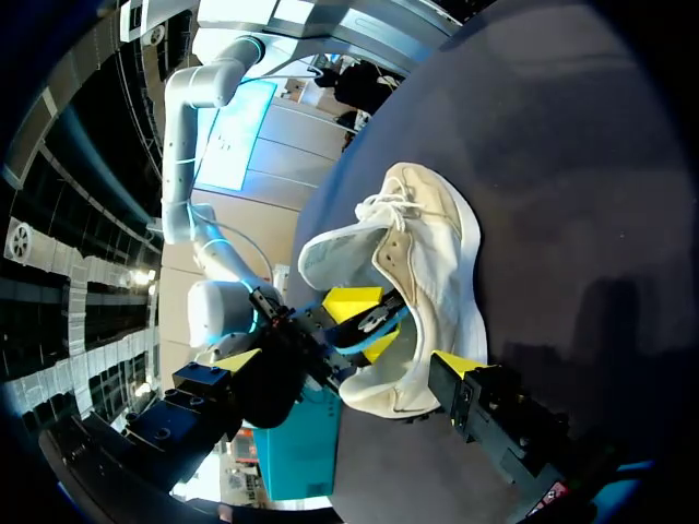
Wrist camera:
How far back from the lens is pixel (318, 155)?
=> 98.7 inches
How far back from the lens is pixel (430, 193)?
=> 8.4 inches
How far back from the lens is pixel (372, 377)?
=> 6.5 inches
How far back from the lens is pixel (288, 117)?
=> 92.0 inches
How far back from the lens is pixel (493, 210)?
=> 7.6 inches
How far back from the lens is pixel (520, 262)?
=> 6.3 inches
